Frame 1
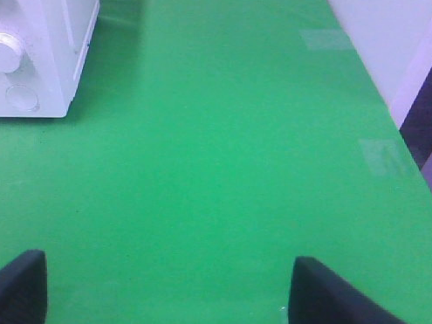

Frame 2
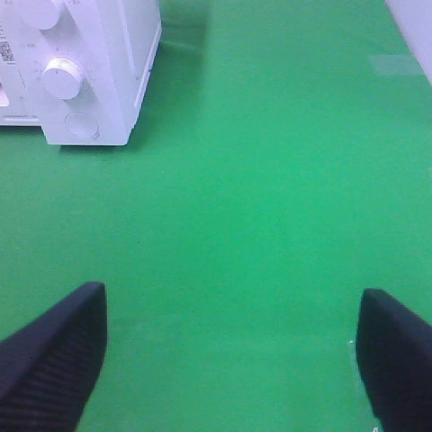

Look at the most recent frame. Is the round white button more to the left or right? left
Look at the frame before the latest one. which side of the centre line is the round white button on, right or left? left
